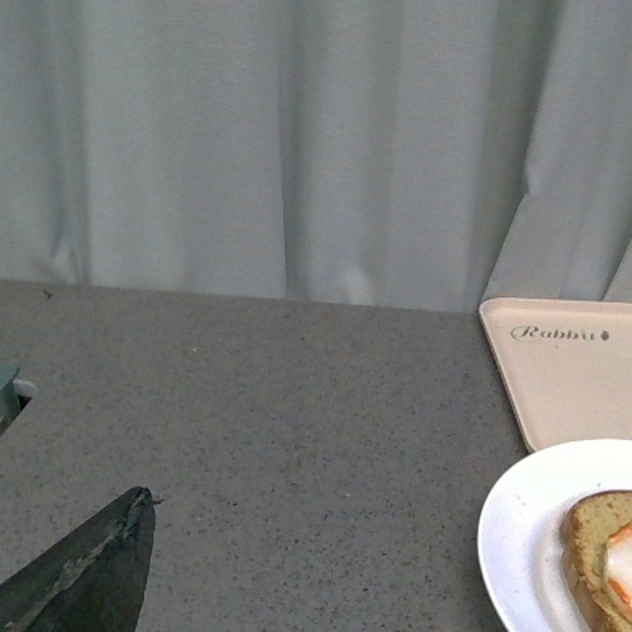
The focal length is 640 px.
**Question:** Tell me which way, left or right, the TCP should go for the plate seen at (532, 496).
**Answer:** Right

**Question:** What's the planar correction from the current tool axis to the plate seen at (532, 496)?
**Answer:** Right by 101 millimeters; down by 189 millimeters

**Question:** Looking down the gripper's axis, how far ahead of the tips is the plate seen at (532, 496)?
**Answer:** 234 millimeters

